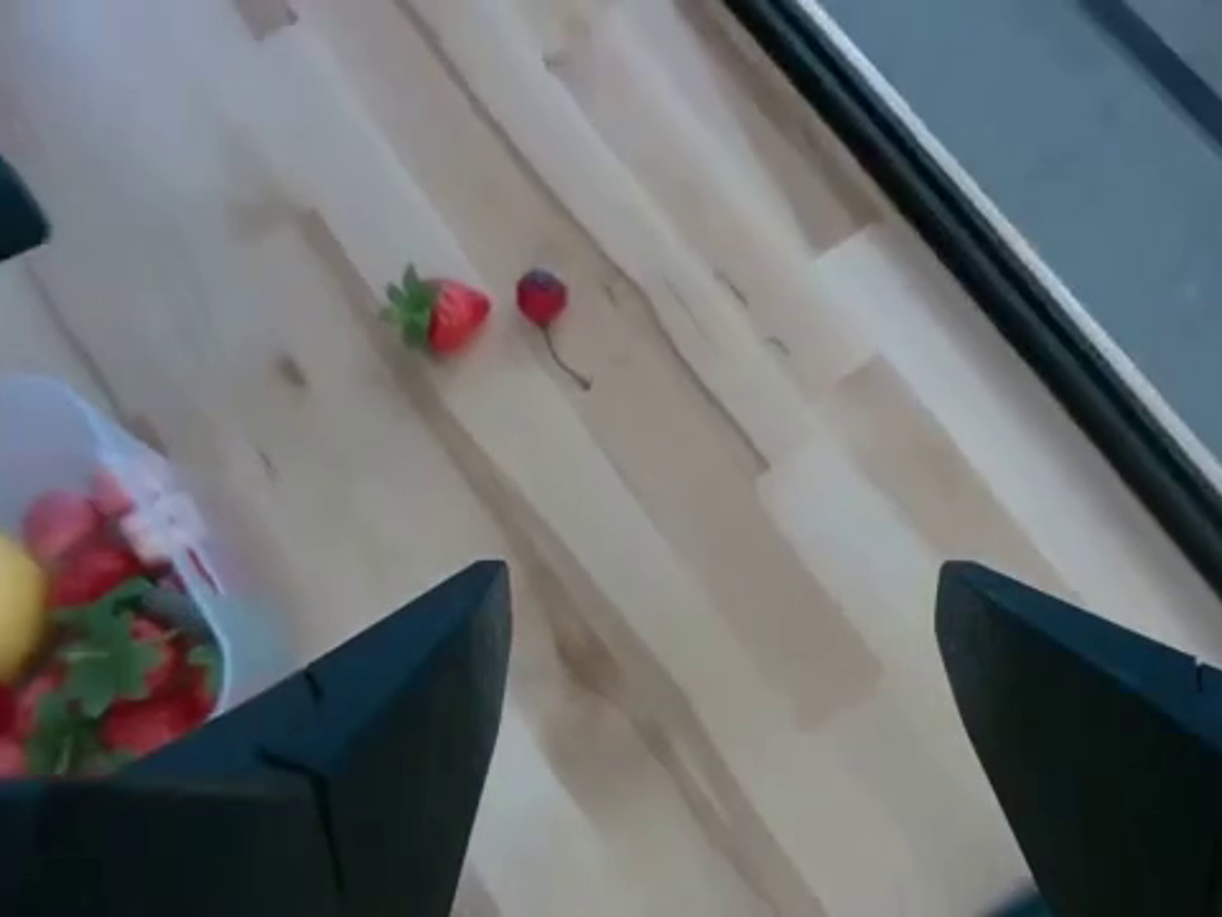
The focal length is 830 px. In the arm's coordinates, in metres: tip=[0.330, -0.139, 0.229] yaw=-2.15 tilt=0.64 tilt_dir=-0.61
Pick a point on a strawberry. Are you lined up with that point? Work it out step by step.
Strawberry: pixel (449, 312)
Going straight down, the gripper lands at: (680, 663)
Offset right in the picture ≈ -0.096 m
Offset up in the picture ≈ 0.138 m
Picture right, in the arm's axes = (cos(yaw), sin(yaw)) = (cos(-2.15), sin(-2.15)) = (-0.547, -0.837)
Picture up, in the arm's axes = (-sin(yaw), cos(yaw)) = (0.837, -0.547)
Move = offset right · picture right + offset up · picture up = -0.096 · (-0.547, -0.837) + 0.138 · (0.837, -0.547) = (0.168, 0.005) m
Target = tip + move = (0.330, -0.139) + (0.168, 0.005) = (0.498, -0.134) m
Distance to move = √(0.168² + 0.005²) = 0.168 m
Lined up (within 0.02 m)? 0.168 ≥ 0.02, so no
